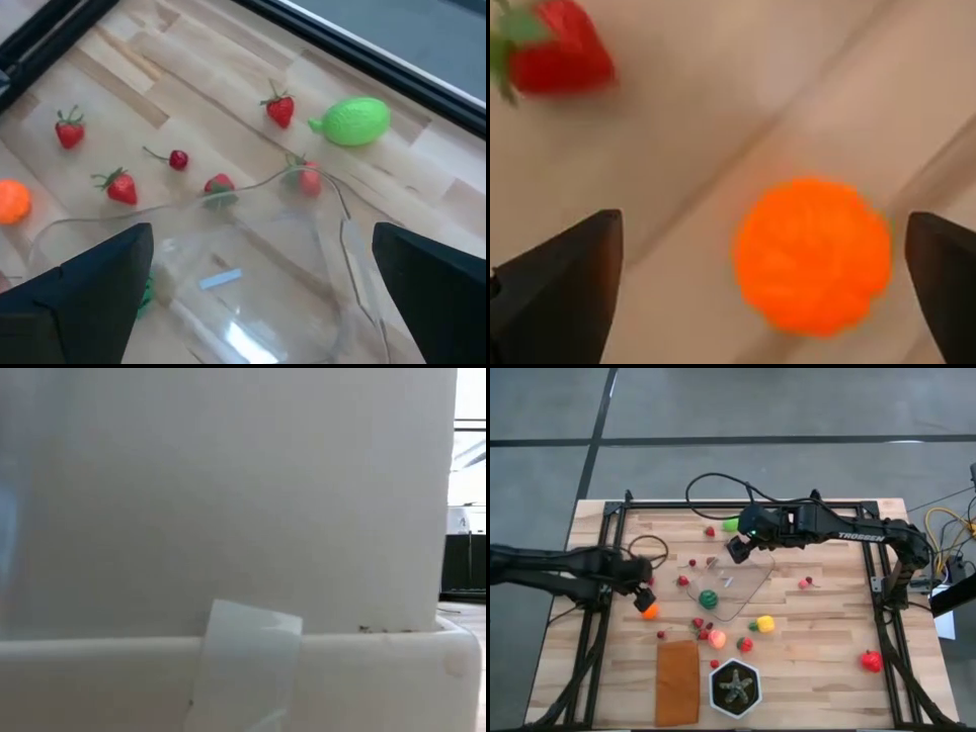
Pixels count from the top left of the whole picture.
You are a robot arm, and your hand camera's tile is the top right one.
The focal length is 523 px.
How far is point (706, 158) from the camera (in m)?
0.187
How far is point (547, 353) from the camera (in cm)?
7.1
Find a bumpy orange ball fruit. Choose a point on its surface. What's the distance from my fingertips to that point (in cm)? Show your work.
Where the fingertips would meet: pixel (768, 233), depth ~ 11.0 cm
Bumpy orange ball fruit: pixel (812, 255), depth ~ 15.9 cm
Ahead = object depth - fingertip depth = 15.9 - 11.0 = 4.9 cm
Right of the fingertips ~ 1.8 cm
Down from the fingertips ~ 1.5 cm
Distance = sqrt(ahead**2 + right**2 + down**2) = sqrt(4.9**2 + 1.8**2 + 1.5**2) = 5.4 cm
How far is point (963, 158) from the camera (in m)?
0.199
